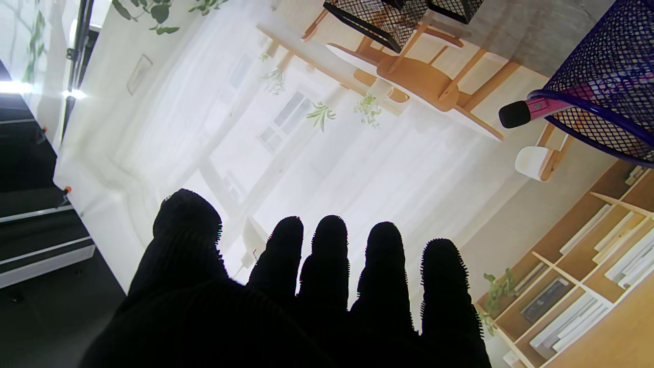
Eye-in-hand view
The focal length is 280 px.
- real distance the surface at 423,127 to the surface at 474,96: 3.7 inches
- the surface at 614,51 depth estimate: 6.4 inches
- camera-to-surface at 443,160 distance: 18.5 inches
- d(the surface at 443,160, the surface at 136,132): 37.1 inches
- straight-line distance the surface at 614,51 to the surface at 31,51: 78.4 inches
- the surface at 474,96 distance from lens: 18.2 inches
